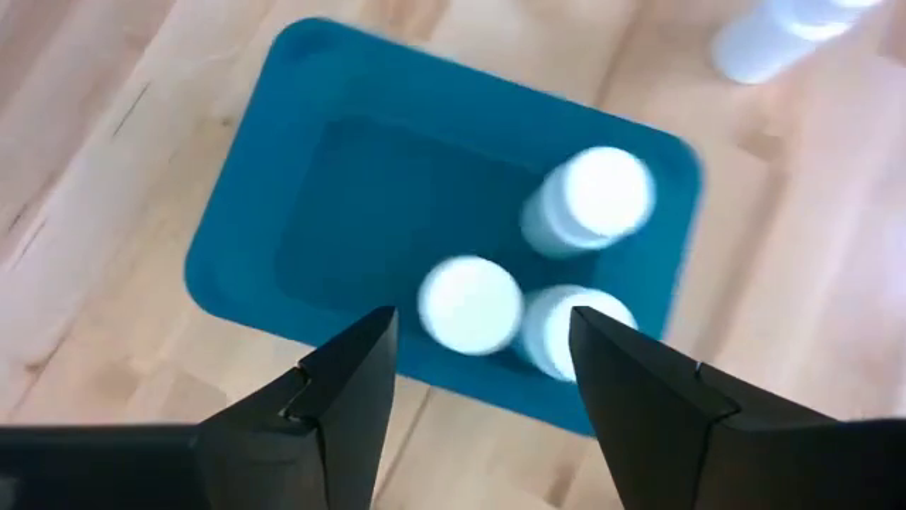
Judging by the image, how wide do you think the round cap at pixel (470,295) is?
It's about 0.039 metres across.
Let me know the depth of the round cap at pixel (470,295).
I'd estimate 0.172 metres.
